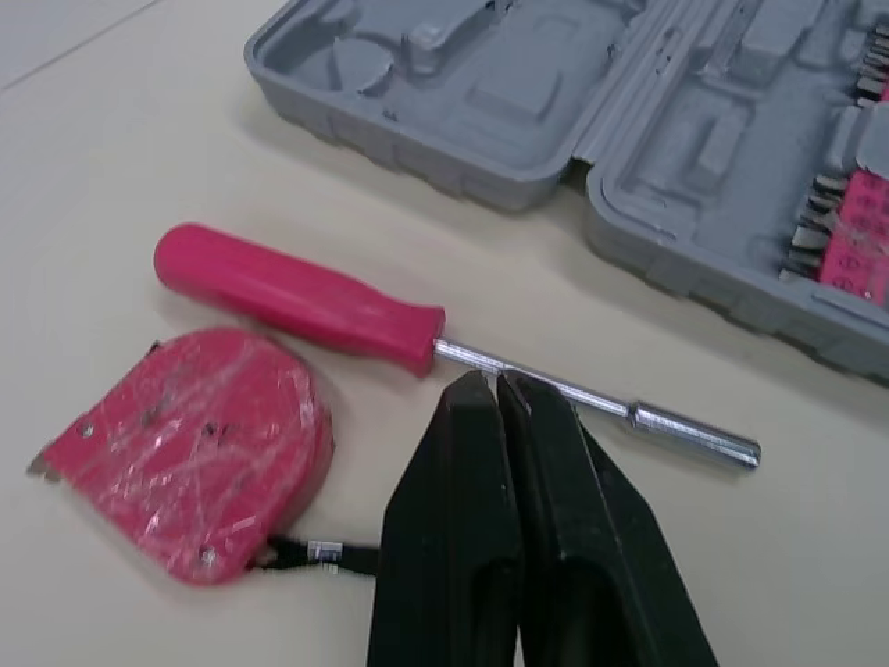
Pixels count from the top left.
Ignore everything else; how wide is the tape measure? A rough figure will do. 56 mm
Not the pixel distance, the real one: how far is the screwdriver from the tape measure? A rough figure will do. 45 mm
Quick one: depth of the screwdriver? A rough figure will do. 146 mm
